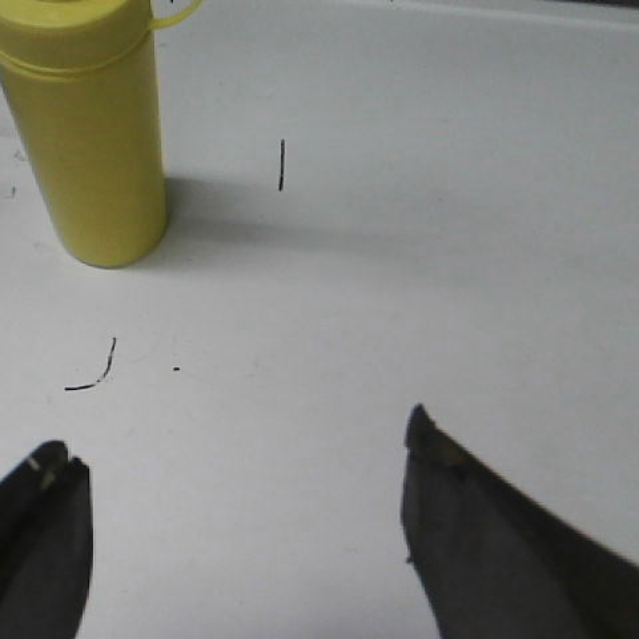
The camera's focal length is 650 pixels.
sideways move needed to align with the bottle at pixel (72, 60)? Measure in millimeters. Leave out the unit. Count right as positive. -59
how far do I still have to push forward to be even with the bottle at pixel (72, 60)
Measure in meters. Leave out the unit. 0.145
